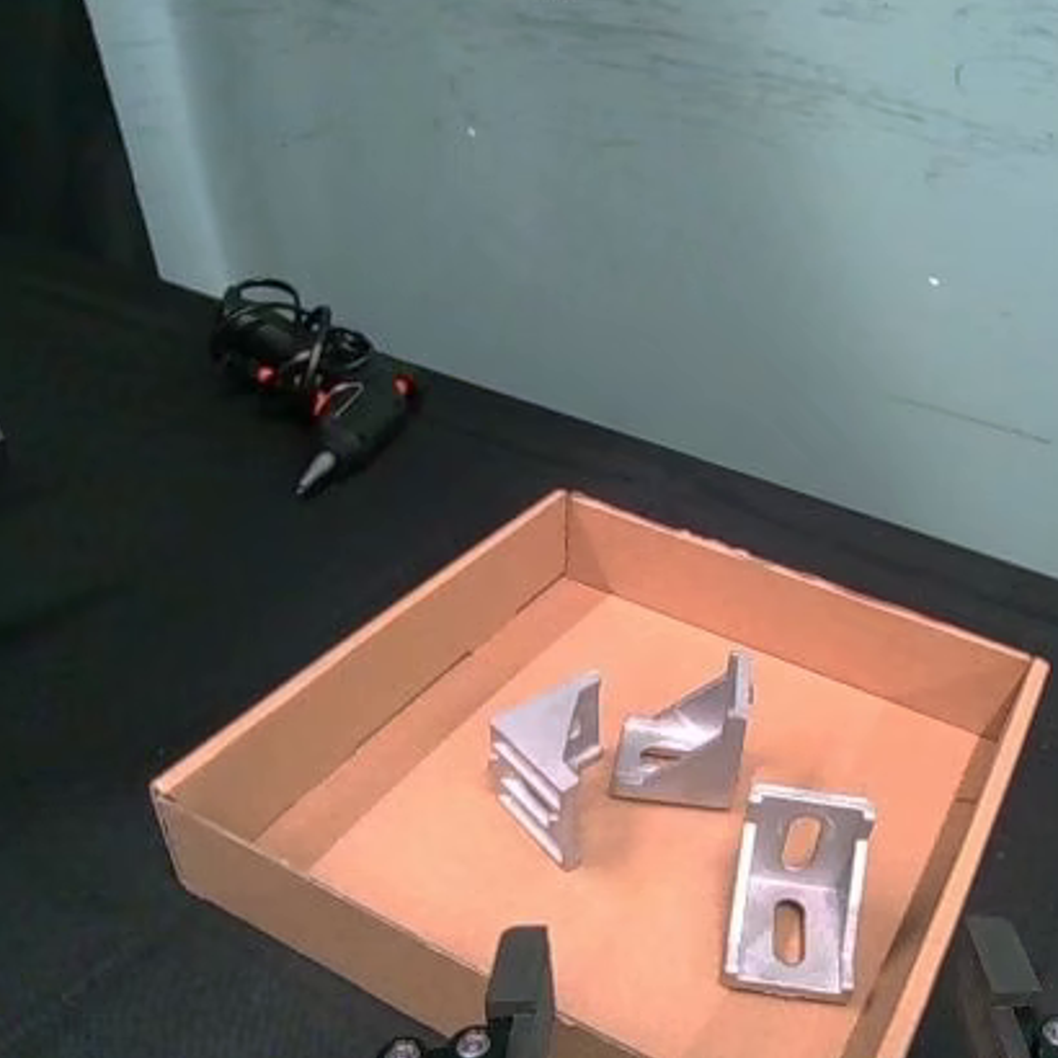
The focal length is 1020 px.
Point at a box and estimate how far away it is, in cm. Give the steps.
Position in the image: (339, 819)
Opposite edges: (278, 690), (946, 945)
Apparent size = sqrt((946 - 278)^2 + (945 - 690)^2) = 715 px
Physical size: about 20.1 cm
Depth = focal length * physical size / apparent size = 1020 * 20.1 / 715 = 28.7 cm
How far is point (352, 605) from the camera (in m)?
0.406
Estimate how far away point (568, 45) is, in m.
0.748
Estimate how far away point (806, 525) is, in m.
0.490
